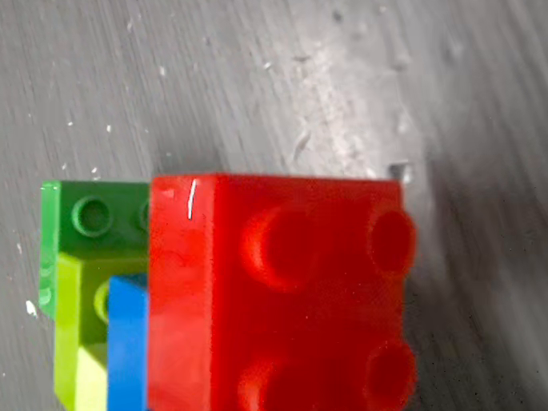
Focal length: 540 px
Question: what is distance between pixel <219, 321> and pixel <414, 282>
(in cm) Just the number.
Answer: 5.3

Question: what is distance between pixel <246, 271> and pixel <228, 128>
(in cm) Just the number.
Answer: 7.4

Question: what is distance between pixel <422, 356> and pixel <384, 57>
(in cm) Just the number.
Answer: 5.4

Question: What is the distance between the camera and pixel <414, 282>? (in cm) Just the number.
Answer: 10.7

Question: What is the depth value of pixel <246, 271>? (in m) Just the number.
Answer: 0.066

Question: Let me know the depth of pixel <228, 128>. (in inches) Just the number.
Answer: 5.3

